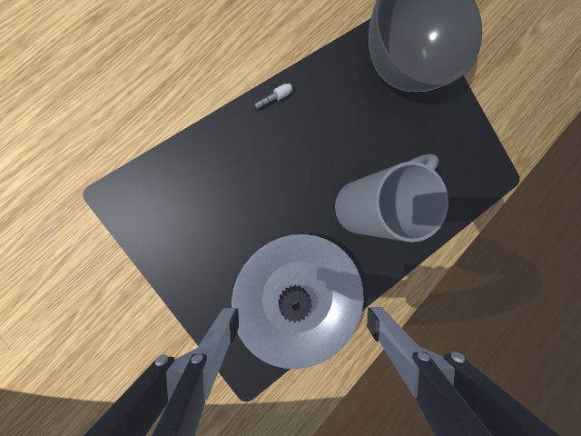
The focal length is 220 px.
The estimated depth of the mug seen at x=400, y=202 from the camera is 26.1 cm.
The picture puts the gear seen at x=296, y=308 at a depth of 26.4 cm.
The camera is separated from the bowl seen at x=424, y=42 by 29.8 cm.
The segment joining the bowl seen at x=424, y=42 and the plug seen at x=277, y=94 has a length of 22.1 cm.
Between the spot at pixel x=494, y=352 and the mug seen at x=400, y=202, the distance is 182.1 cm.
